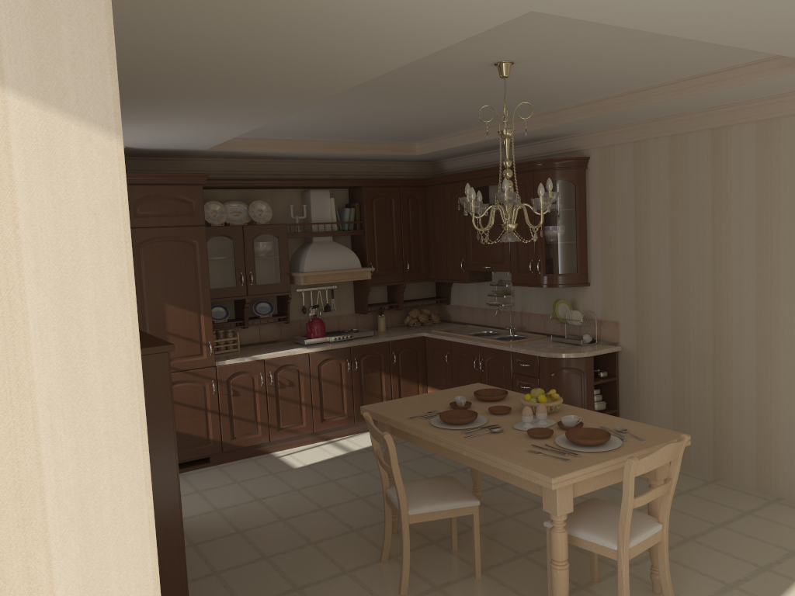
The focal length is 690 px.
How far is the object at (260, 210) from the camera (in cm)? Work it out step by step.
Edges: (248, 212), (272, 212)
True size ≈ 21.3 cm
Size in pixels = 272 − 248 = 24 px
Distance = focal length × true size ÷ size in pixels = 690 × 21.3 ÷ 24 = 612.4 cm
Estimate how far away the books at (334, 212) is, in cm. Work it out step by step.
Edges: (333, 198), (335, 230)
True size ≈ 30.7 cm
Size in pixels = √((335 − 333)² + (230 − 198)²) = 32 px
Distance = focal length × true size ÷ size in pixels = 690 × 30.7 ÷ 32 = 662.0 cm
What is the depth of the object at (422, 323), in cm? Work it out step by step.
Edges: (404, 323), (439, 319)
True size ≈ 36.5 cm
Size in pixels = √((439 − 404)² + (323 − 319)²) = 35 px
Distance = focal length × true size ÷ size in pixels = 690 × 36.5 ÷ 35 = 719.6 cm
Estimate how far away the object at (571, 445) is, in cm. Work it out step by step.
Edges: (555, 441), (622, 443)
True size ≈ 31.0 cm
Size in pixels = √((622 − 555)² + (443 − 441)²) = 67 px
Distance = focal length × true size ÷ size in pixels = 690 × 31.0 ÷ 67 = 319.3 cm
